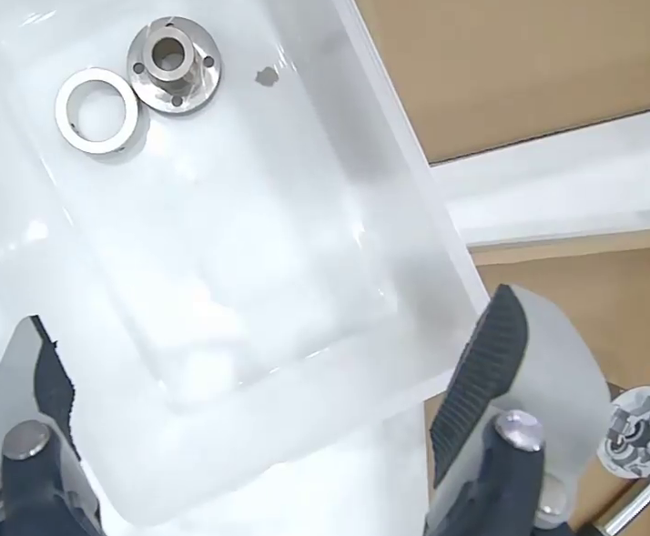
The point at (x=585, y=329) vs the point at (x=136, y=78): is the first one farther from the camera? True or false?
True.
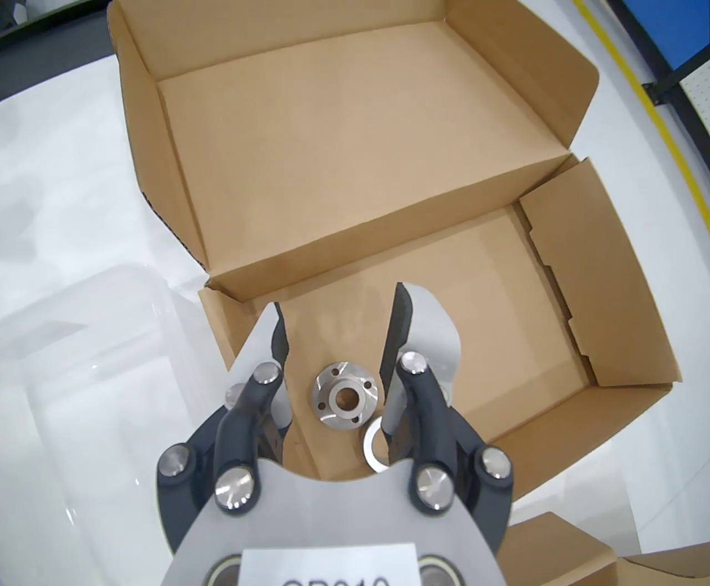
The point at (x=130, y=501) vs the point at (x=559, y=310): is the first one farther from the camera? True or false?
False.
